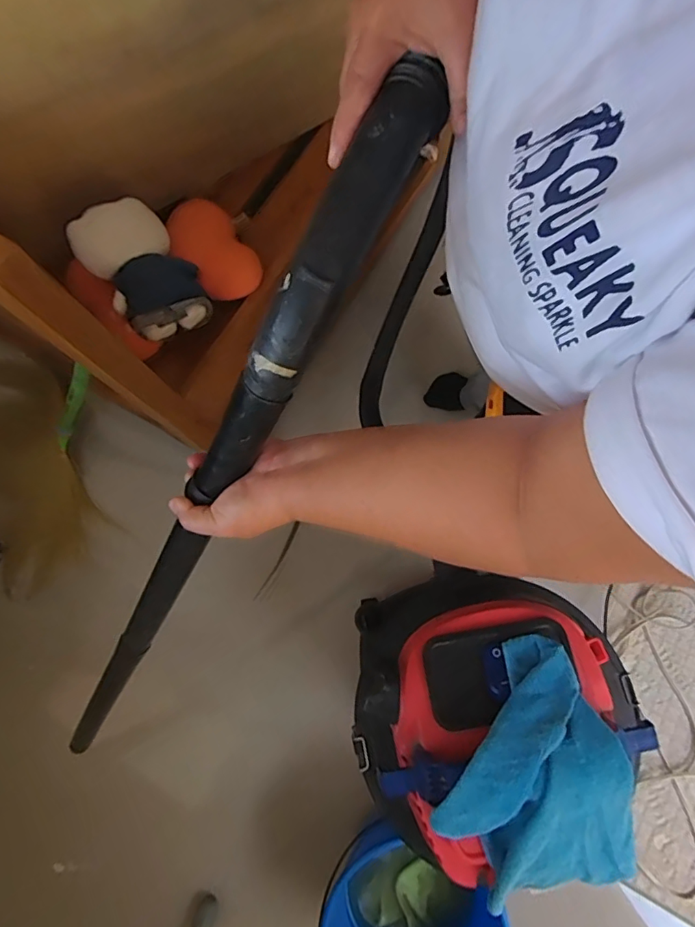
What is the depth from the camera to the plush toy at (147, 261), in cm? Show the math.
Opposite edges: (93, 206), (189, 330)
Real size across the view: about 23.1 cm
Apparent size = sqrt((189 - 93)^2 + (330 - 206)^2) = 157 px
Focal length: about 510 px
Depth = focal length * real size / apparent size = 510 * 23.1 / 157 = 75.0 cm
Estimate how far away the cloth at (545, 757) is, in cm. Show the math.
Opposite edges: (533, 635), (533, 889)
Real size across the view: about 23.4 cm
Apparent size = 889 - 635 = 254 px
Depth = focal length * real size / apparent size = 510 * 23.4 / 254 = 47.0 cm
